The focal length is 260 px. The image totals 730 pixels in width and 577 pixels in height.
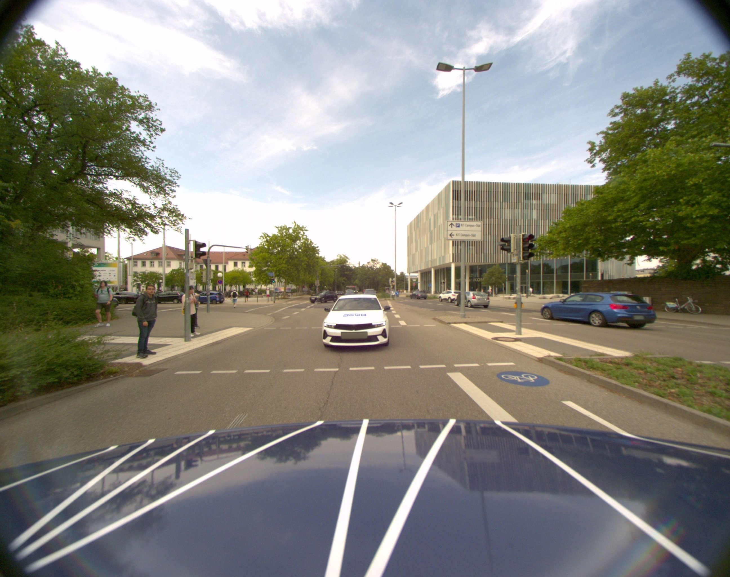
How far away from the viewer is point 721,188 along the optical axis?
44.8ft

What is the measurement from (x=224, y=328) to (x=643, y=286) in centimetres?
2745

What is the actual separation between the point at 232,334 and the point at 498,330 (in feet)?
33.8

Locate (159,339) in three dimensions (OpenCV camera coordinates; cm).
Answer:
(-709, 165, 879)

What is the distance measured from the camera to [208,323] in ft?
42.8

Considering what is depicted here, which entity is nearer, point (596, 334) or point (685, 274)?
point (596, 334)

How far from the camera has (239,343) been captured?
331 inches

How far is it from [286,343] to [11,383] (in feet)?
17.8

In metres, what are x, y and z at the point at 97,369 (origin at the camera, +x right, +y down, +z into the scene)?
(-4.77, 1.39, 4.55)

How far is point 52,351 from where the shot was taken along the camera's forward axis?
14.5ft

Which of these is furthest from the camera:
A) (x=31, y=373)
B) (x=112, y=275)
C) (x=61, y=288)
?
(x=112, y=275)

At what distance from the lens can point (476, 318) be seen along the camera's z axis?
12822 millimetres

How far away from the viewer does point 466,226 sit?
12248mm

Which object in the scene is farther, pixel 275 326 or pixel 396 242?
pixel 396 242

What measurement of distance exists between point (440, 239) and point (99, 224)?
6585 cm

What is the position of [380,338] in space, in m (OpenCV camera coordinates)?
(0.35, 1.17, 6.36)

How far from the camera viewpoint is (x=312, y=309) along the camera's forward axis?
22518 mm

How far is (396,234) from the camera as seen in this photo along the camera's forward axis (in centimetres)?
3852

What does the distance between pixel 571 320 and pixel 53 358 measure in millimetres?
16129

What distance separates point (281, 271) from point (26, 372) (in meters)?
33.5

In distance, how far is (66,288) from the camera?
36.3ft

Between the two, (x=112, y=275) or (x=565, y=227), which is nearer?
(x=565, y=227)

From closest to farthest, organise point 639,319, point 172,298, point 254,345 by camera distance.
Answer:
1. point 254,345
2. point 639,319
3. point 172,298
